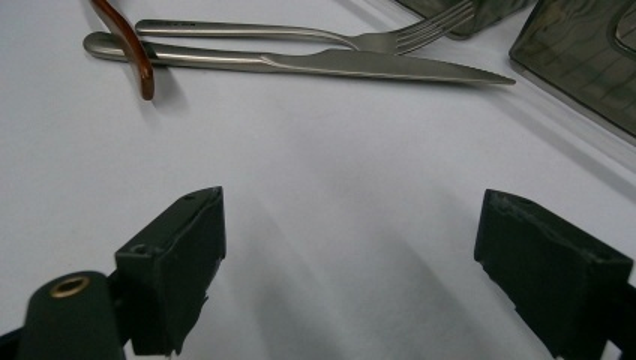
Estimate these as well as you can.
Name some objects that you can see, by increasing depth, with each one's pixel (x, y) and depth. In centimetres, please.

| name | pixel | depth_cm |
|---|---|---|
| transparent gray plastic container | [582, 51] | 14.7 |
| brown curved object | [143, 59] | 16.4 |
| silver table knife | [104, 45] | 17.9 |
| silver fork | [407, 39] | 18.2 |

